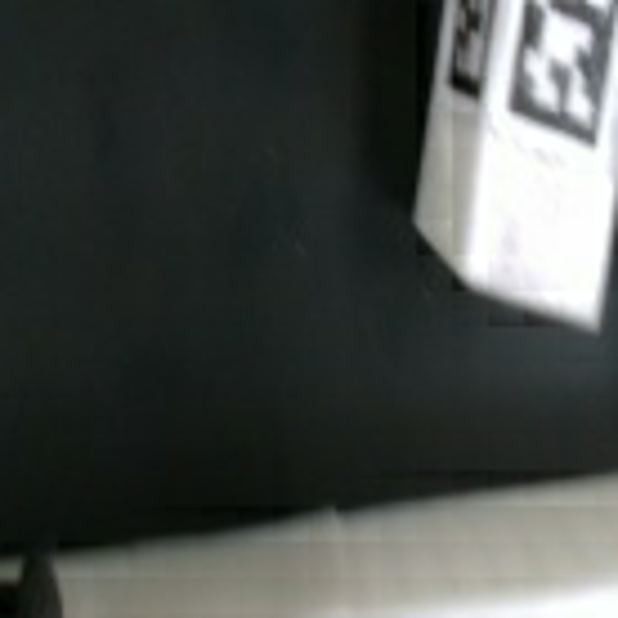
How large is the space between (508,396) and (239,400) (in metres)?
0.07

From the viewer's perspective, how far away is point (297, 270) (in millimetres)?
171

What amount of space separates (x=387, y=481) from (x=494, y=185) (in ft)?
0.19

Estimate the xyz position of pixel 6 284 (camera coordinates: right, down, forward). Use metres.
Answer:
(-0.071, -0.003, 0.168)

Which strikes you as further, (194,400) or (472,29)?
(194,400)

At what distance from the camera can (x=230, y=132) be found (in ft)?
0.54

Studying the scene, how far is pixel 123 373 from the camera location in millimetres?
172

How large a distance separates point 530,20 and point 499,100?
0.034ft

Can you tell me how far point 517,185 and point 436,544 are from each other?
0.05m

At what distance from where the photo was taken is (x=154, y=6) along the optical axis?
161 millimetres

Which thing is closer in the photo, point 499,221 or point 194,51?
point 499,221

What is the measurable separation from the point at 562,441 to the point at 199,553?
0.302 ft

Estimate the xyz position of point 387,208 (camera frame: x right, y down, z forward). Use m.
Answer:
(0.019, -0.014, 0.170)

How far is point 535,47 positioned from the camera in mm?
137

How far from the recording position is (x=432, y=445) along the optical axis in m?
0.18

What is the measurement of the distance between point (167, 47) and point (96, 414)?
0.173 feet

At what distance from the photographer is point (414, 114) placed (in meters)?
0.17

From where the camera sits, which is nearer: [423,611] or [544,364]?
[423,611]

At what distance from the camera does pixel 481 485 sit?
18.1cm

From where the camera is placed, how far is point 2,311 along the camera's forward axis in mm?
168

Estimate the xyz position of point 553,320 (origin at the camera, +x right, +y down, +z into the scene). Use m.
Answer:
(0.061, 0.002, 0.176)
